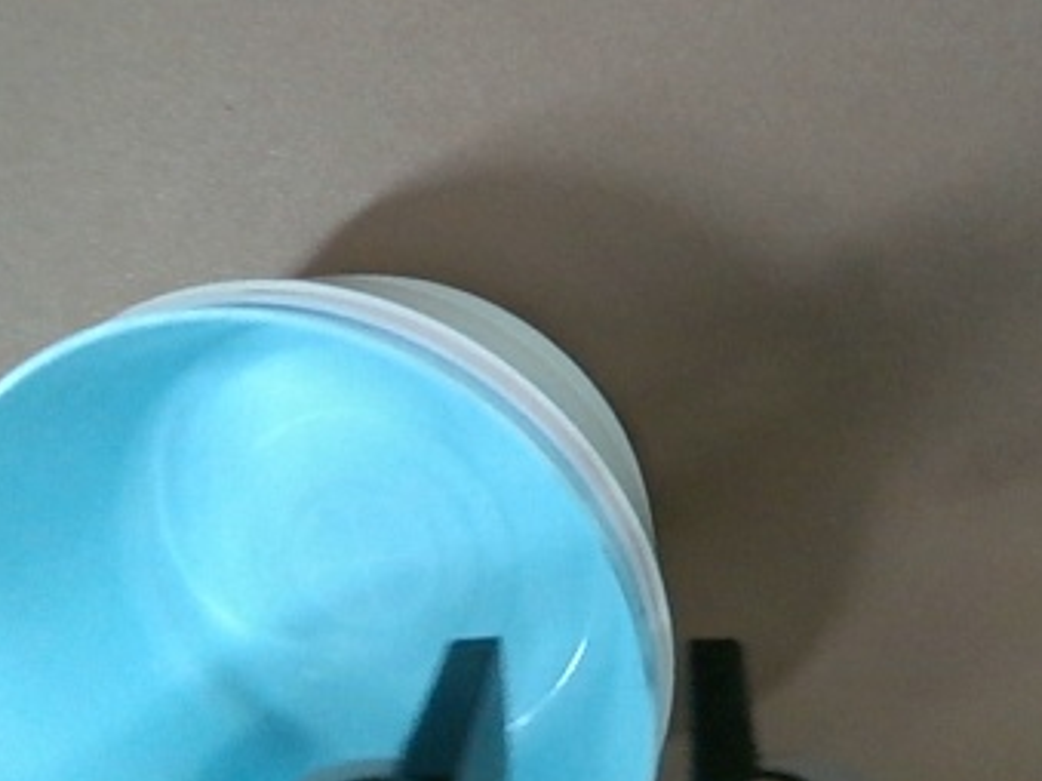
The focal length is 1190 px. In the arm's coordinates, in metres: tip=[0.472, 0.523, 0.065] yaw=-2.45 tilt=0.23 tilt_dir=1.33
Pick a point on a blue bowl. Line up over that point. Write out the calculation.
Blue bowl: pixel (268, 610)
Spot straight below the gripper: (659, 542)
Gap right in the image ≈ -0.067 m
Gap up in the image ≈ -0.011 m
Image right, in the arm's axes = (cos(yaw), sin(yaw)) = (cos(-2.45), sin(-2.45)) = (-0.770, -0.638)
Image up, in the arm's axes = (-sin(yaw), cos(yaw)) = (0.638, -0.770)
Move = gap right · image right + gap up · image up = -0.067 · (-0.770, -0.638) + (-0.011) · (0.638, -0.770) = (0.045, 0.051) m
Target = tip + move = (0.472, 0.523) + (0.045, 0.051) = (0.517, 0.574) m
Distance to move = √(0.045² + 0.051²) = 0.068 m
Lined up before moving (within 0.02 m)? 0.068 ≥ 0.02, so no
